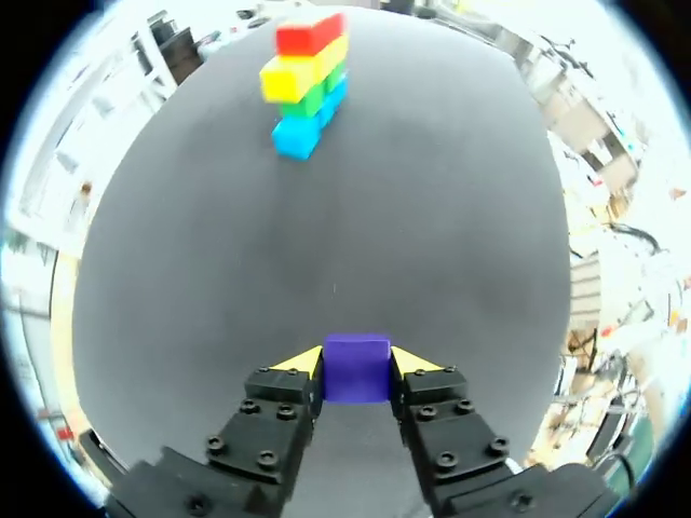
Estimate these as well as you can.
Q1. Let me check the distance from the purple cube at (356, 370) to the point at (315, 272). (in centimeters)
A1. Around 9.0cm, point to point.

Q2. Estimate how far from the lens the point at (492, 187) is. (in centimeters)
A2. That's 20.1cm.

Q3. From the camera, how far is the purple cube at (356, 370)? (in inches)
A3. I'd estimate 3.8in.

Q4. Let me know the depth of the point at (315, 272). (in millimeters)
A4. Roughly 170mm.

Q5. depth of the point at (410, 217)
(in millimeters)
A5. Somewhere near 185mm.

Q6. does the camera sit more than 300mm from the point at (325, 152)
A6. No.

